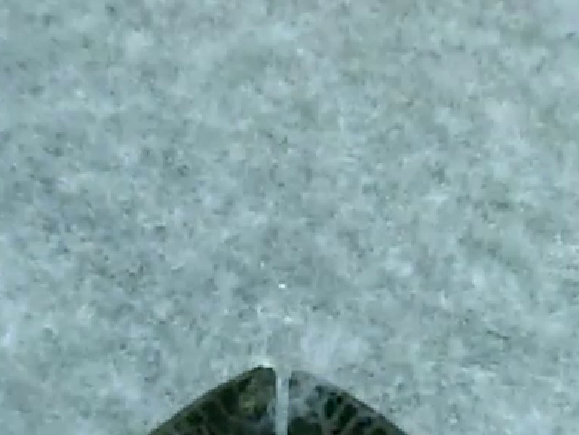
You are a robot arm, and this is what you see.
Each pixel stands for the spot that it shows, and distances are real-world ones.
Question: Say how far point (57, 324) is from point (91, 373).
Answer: 1.2 cm.

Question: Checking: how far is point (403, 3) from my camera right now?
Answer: 15.3 cm.

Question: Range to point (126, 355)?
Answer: 13.8 cm.

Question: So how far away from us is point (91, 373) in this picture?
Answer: 13.7 cm.

